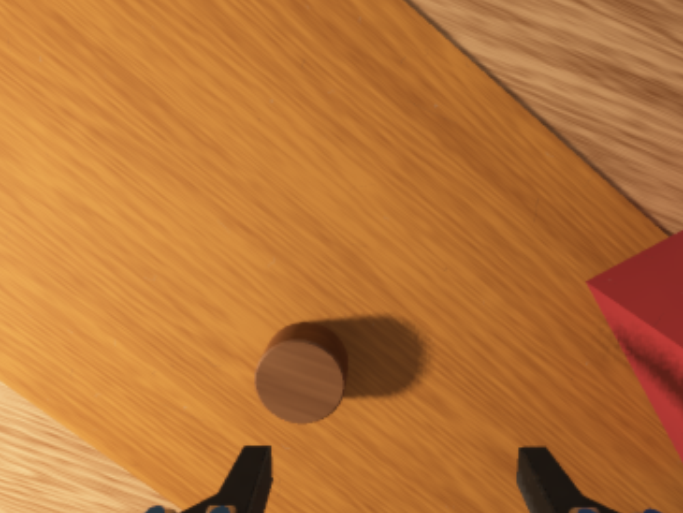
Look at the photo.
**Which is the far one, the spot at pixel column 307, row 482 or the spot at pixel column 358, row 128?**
spot at pixel column 307, row 482

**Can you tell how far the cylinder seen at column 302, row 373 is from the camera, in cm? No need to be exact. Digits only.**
20

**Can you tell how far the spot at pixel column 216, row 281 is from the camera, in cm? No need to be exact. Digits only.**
21

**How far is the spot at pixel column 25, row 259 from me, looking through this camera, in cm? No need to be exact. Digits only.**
22

